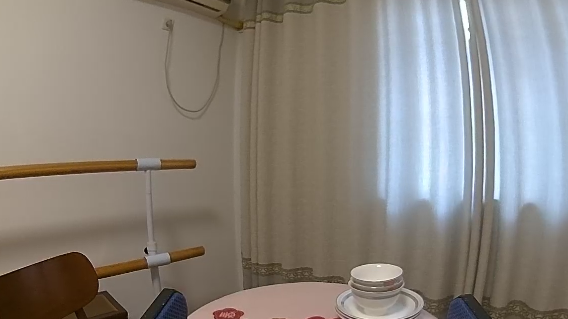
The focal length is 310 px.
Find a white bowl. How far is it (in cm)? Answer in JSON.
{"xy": [369, 274], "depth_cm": 69.3}
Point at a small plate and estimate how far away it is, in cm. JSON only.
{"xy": [408, 303], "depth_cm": 69.8}
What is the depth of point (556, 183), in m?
1.013
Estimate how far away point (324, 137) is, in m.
1.657
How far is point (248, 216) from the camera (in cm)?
205.4
